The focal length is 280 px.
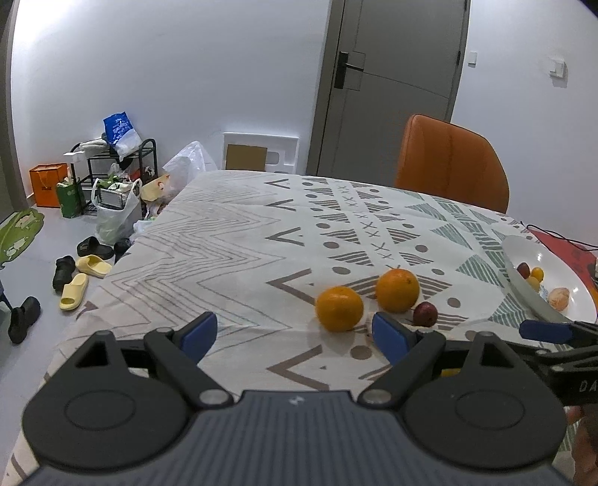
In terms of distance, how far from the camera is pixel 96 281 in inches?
44.49

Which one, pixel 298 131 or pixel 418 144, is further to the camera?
pixel 298 131

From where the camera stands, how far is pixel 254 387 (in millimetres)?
166

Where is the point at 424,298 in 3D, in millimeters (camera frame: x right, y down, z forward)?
(132, 50, 262)

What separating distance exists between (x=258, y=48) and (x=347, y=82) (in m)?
0.546

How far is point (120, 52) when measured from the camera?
1.156 m

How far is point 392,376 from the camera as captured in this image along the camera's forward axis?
0.068 meters

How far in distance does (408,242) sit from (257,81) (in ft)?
4.777

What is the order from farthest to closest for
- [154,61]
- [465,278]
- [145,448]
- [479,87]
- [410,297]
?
[154,61] > [479,87] > [465,278] > [410,297] > [145,448]

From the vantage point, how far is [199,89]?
137.7 centimetres

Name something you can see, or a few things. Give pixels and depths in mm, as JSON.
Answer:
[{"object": "patterned tablecloth", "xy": [232, 239], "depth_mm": 303}, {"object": "grey door", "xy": [396, 82], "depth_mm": 1365}, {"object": "white foam panel", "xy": [285, 146], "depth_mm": 1584}]

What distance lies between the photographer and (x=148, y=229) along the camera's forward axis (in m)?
0.302

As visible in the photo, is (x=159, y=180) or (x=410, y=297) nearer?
(x=410, y=297)

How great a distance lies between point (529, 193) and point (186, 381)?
1.349 metres

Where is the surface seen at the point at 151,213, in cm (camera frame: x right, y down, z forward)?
(-86.5, -21.5, 149.0)

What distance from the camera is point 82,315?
17.9 centimetres

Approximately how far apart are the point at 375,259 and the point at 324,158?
4.814ft

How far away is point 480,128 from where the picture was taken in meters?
1.191
